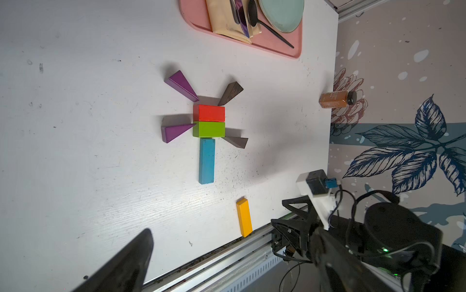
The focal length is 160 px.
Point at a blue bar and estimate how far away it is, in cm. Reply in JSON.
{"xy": [207, 143], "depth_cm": 34.5}
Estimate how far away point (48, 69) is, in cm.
21.5
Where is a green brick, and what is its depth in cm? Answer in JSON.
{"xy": [206, 129], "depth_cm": 32.4}
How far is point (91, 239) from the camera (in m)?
0.255
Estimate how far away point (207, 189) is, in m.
0.371
